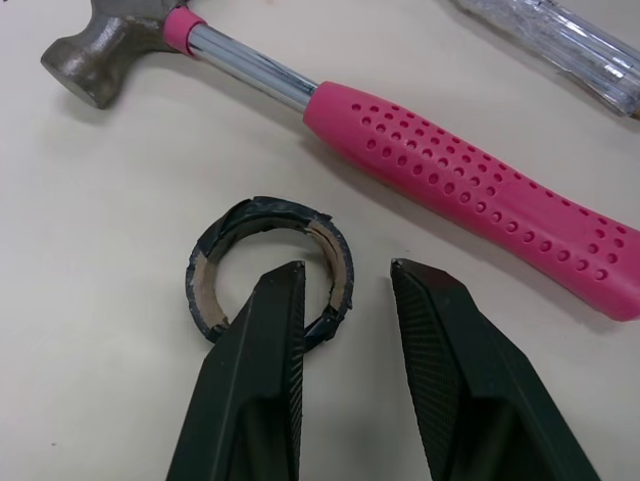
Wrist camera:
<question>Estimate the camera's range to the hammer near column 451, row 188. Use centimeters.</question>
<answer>11 cm</answer>
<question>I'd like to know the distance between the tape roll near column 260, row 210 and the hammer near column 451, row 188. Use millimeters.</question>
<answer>52 mm</answer>
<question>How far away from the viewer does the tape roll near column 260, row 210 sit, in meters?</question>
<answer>0.10 m</answer>
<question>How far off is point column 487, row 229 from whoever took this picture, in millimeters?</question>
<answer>107 mm</answer>
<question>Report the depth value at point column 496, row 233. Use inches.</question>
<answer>4 in</answer>
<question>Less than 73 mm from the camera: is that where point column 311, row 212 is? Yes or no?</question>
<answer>No</answer>
